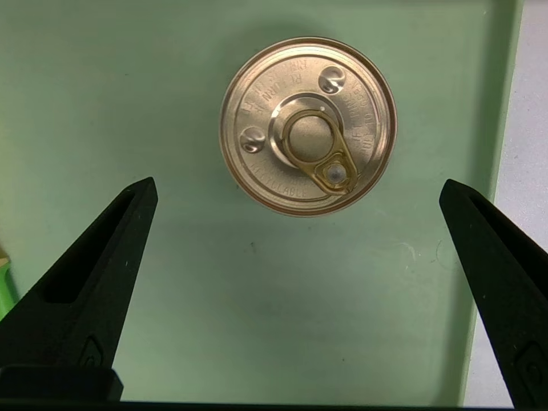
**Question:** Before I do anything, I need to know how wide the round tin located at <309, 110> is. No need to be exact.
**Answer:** 3 inches

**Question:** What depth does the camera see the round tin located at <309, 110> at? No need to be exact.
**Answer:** 6 inches

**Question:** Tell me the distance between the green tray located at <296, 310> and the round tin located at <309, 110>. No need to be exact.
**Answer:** 4 inches

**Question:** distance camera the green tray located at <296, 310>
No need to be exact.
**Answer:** 8 inches

